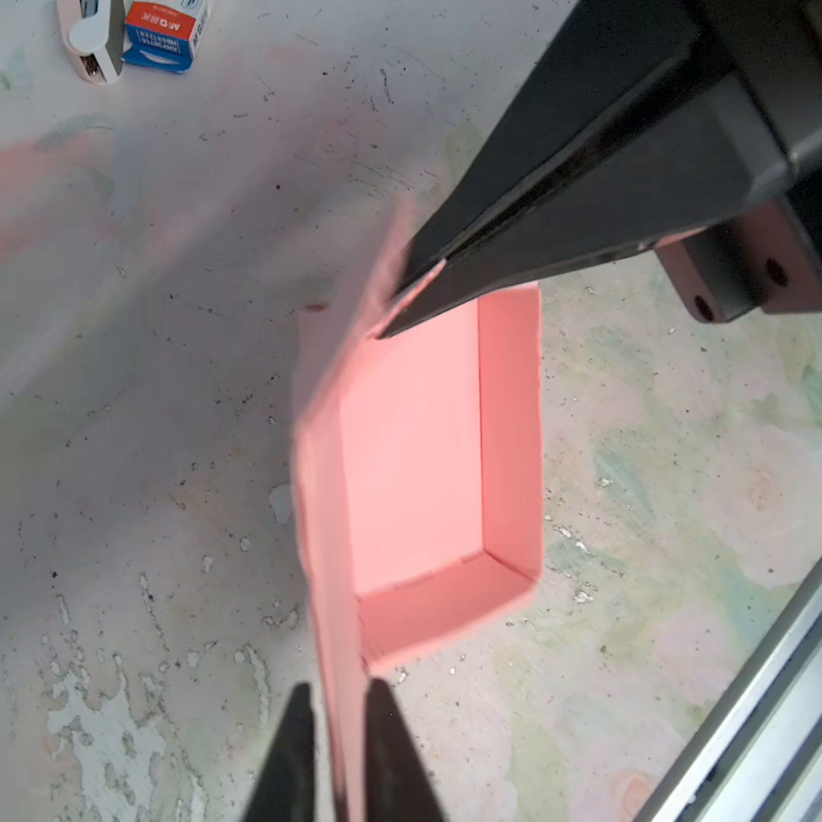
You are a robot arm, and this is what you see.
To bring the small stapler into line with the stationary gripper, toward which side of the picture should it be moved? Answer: right
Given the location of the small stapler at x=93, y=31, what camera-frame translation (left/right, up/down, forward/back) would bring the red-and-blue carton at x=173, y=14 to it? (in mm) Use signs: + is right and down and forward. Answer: (-47, 25, -20)
